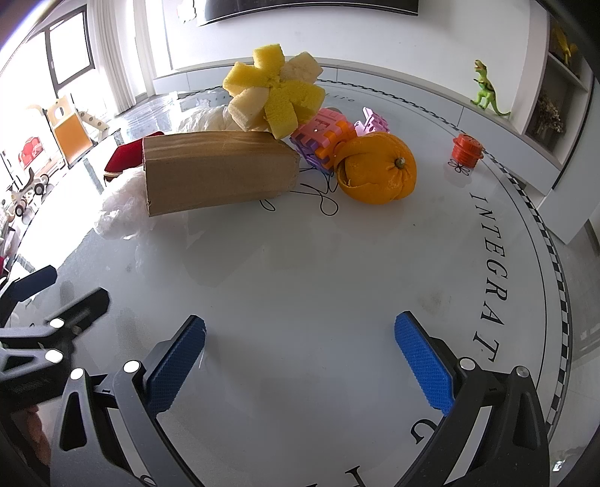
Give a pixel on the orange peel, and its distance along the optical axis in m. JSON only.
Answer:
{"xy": [378, 169], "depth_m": 0.137}

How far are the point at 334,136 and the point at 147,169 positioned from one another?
128mm

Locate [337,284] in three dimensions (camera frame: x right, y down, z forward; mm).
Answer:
(21, 18, 128)

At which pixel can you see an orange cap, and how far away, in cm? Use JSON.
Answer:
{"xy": [466, 152], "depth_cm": 19.7}

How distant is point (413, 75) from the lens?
2.957 ft

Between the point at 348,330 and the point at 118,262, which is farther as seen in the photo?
the point at 118,262

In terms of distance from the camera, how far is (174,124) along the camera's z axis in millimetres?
192

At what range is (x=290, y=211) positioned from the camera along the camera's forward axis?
0.16 metres

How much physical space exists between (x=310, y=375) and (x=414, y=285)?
0.262ft

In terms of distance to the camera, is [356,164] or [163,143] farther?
[356,164]

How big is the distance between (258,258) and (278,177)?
0.188ft

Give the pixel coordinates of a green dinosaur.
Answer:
[486, 89]

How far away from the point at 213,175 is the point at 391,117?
0.29 metres

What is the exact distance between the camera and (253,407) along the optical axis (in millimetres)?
89

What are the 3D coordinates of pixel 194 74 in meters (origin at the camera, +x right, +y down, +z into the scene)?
(-0.842, -1.415, 1.262)

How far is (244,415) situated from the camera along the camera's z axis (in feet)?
0.28

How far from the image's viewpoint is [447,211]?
16.5 centimetres

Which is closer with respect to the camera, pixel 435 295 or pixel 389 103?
pixel 435 295

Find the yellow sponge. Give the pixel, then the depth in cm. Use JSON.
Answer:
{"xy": [274, 93], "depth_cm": 9.9}

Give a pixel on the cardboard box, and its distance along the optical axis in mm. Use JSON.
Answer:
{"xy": [217, 173], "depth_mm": 124}

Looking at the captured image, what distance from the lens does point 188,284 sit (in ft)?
0.42

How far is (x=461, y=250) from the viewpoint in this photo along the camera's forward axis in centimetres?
14.1
